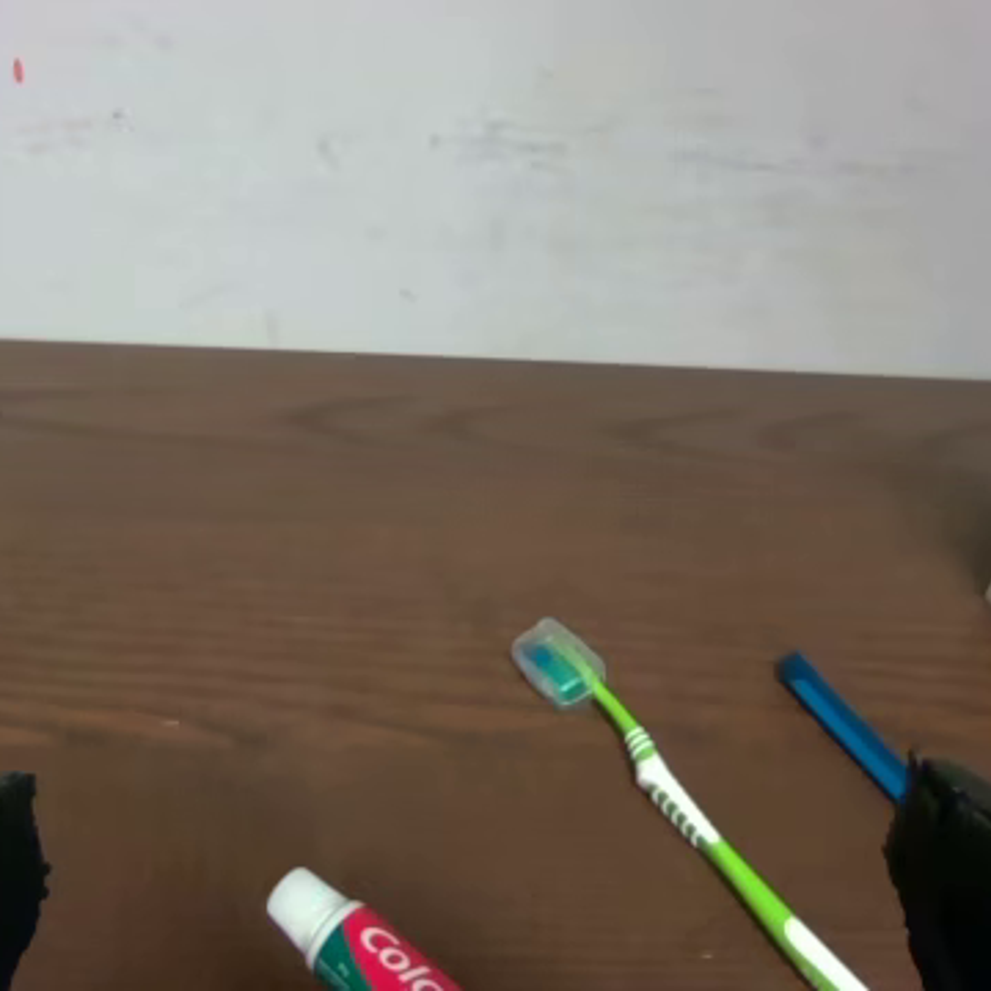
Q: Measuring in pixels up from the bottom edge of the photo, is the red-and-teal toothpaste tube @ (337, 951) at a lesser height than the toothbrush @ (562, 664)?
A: Yes
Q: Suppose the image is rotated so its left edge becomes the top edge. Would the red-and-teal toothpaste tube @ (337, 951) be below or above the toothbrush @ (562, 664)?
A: Above
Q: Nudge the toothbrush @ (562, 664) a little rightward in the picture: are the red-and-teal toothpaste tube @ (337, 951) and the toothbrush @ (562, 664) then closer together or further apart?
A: Further apart
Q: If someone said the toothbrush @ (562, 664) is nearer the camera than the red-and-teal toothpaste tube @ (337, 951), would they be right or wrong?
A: Wrong
